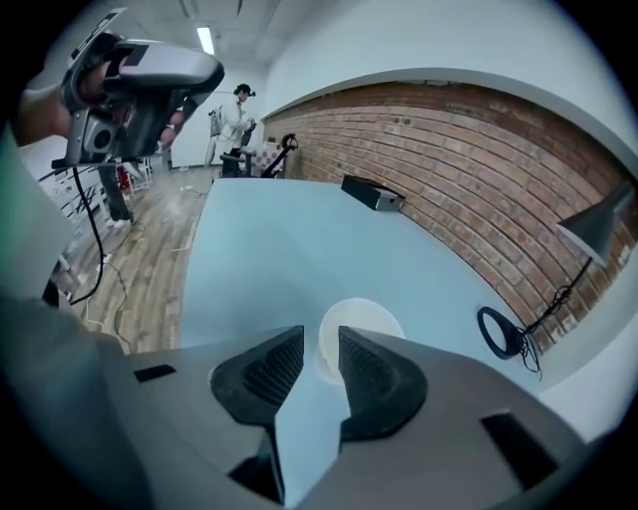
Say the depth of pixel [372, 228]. 18.3 in
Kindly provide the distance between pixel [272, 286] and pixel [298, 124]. 84.2 in
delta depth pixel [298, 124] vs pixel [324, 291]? 50.9 in
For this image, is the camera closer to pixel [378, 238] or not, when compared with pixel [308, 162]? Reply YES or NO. YES
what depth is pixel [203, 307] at 6.5 in
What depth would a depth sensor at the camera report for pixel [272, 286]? 8.8 in
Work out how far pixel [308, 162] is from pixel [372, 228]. 53.2 in
